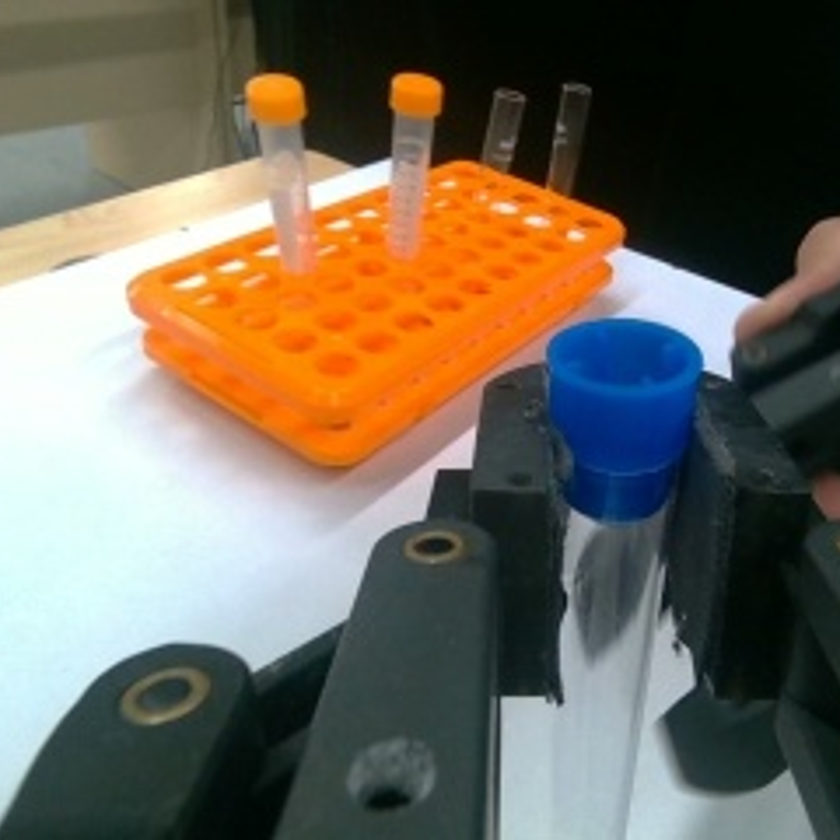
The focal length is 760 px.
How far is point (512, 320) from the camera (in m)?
0.370
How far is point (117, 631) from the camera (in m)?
0.243
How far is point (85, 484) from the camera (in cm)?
29.1
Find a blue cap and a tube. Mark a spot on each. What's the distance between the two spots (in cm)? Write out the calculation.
Blue cap: at (624, 362), depth ~ 9.8 cm
Tube: at (274, 92), depth ~ 28.4 cm
Difference across the image ~ 15.8 cm
Depth difference = 28.4 - 9.8 = 18.6 cm
Total distance = sqrt(difference across the image**2 + depth difference**2) = sqrt(15.8**2 + 18.6**2) = 24.4 cm
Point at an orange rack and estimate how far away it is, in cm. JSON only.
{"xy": [330, 351], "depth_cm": 29.8}
